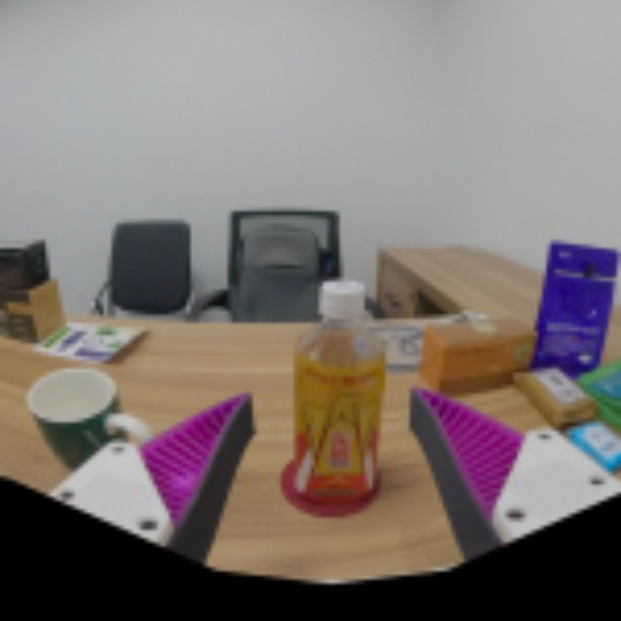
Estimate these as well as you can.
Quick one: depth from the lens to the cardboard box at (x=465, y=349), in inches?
18.1 inches
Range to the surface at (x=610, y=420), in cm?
33.7 centimetres
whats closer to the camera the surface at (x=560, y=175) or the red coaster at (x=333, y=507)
The red coaster at (x=333, y=507)
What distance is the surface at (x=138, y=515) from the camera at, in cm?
6.7 centimetres
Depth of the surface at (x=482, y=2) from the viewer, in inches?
43.8 inches
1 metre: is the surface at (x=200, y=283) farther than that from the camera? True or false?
True
